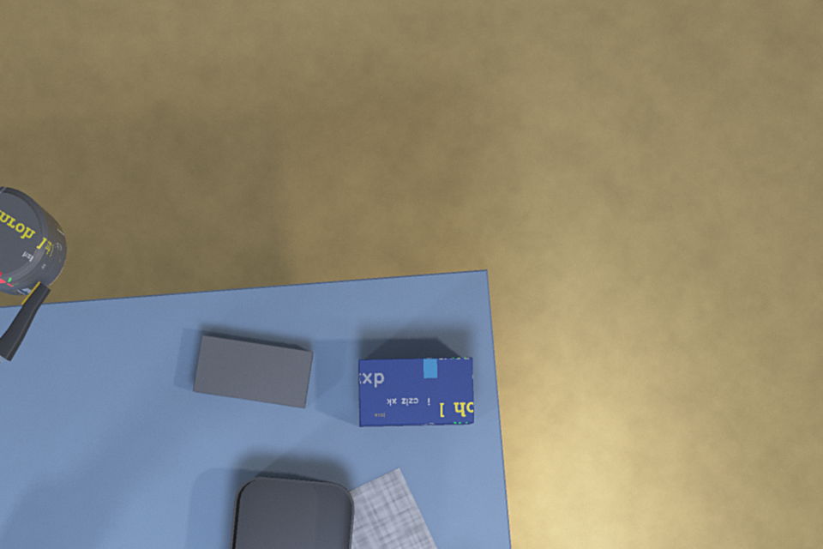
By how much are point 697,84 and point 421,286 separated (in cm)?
99.5

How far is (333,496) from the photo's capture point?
5.813 feet

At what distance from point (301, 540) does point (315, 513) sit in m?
0.031

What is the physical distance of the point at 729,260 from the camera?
2.617m

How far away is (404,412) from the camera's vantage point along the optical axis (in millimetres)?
1712

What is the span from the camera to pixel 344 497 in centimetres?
177.2

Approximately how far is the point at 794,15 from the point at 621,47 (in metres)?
0.277

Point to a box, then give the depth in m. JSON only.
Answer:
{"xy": [253, 371], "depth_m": 1.758}

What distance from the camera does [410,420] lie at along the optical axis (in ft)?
5.614

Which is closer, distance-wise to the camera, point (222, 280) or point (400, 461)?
point (400, 461)

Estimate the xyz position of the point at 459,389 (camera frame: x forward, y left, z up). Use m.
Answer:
(1.717, -0.048, -0.115)

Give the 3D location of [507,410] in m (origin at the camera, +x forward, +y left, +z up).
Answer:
(2.578, -0.144, -0.205)

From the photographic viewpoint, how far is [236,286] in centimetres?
258.4

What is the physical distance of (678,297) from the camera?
2608 mm

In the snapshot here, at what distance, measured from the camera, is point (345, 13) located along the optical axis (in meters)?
2.637

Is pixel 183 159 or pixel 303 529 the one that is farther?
pixel 183 159

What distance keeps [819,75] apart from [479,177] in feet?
1.826
